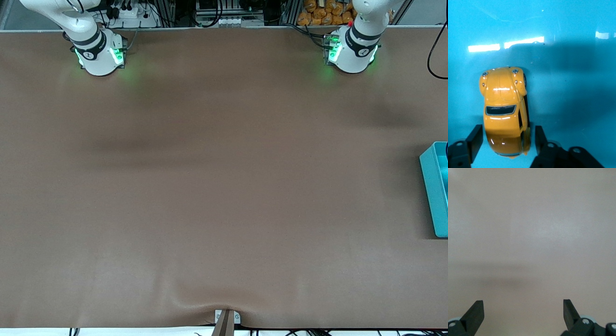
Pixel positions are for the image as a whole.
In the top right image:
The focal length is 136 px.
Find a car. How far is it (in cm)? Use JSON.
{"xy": [504, 108], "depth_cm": 12.5}
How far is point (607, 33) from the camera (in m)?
0.13
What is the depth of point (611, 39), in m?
0.13
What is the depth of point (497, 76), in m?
0.13
